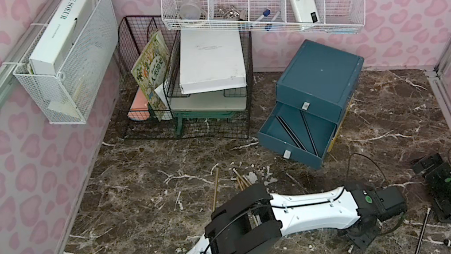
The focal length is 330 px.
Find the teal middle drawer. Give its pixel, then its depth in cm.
(306, 136), 94.7 cm
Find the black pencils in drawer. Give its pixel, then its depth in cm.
(292, 135), 95.2 cm
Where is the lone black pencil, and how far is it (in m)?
(421, 237), 0.847 m
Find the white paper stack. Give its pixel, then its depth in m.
(211, 59), 0.925 m
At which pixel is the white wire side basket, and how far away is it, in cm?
(69, 97), 74.2 cm
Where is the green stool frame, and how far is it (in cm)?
(179, 115), 97.7 cm
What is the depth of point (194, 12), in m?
0.979
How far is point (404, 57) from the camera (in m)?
1.241
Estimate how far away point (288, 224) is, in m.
0.518
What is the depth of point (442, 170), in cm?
73.8
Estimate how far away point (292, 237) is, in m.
0.851
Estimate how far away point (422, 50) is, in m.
1.220
